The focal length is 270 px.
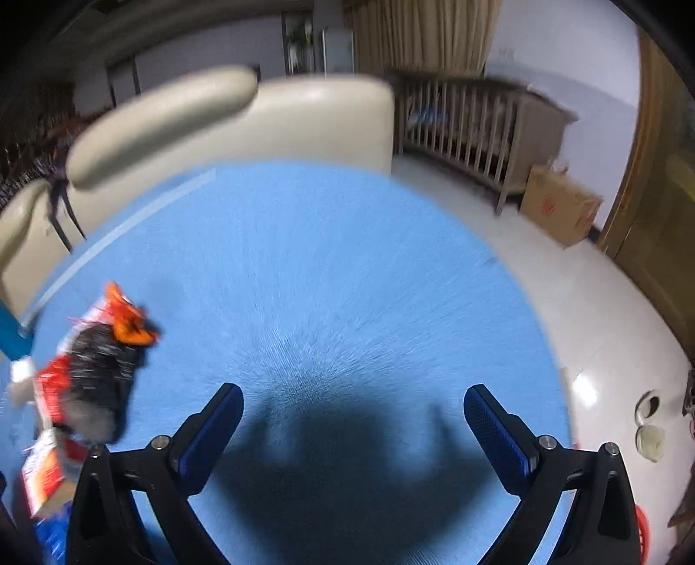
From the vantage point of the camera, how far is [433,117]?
5.329 ft

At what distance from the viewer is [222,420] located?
0.086 metres

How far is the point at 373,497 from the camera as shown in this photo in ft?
0.389

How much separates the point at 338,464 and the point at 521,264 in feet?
4.683

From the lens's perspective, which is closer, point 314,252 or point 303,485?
point 303,485

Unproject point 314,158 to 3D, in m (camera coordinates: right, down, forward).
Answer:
(-0.089, -0.365, 0.584)

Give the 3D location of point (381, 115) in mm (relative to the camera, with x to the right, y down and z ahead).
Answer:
(79, -493, 560)

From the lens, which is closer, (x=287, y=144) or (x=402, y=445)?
(x=402, y=445)

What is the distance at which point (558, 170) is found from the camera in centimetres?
126.6

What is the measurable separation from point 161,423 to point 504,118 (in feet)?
6.130

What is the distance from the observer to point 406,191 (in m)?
0.359

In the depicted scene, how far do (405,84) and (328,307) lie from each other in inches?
94.95

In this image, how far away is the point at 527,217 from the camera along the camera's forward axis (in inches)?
58.71

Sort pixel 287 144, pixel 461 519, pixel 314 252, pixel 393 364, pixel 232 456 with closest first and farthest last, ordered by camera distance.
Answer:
pixel 461 519, pixel 232 456, pixel 393 364, pixel 314 252, pixel 287 144

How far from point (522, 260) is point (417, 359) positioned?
138.8cm

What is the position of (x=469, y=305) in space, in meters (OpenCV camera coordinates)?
(0.098, -0.001, 0.206)

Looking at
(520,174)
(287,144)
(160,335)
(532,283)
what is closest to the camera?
(160,335)

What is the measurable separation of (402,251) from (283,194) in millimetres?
223

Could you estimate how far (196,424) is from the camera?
0.073m

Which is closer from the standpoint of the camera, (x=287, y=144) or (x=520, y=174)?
(x=287, y=144)

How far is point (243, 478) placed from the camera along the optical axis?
12.5 cm

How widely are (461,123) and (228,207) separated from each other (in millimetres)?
1801

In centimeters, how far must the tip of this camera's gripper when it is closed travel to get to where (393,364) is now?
5.4

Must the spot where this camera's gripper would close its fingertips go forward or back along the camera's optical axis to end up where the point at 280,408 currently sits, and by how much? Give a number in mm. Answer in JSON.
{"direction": "forward", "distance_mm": 28}

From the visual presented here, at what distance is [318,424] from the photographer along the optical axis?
150mm

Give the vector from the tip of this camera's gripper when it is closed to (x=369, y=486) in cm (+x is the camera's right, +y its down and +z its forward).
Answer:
(0.9, 6.3, -0.6)

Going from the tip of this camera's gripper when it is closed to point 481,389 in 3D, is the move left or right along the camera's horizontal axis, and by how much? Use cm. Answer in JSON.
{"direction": "right", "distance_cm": 5.4}
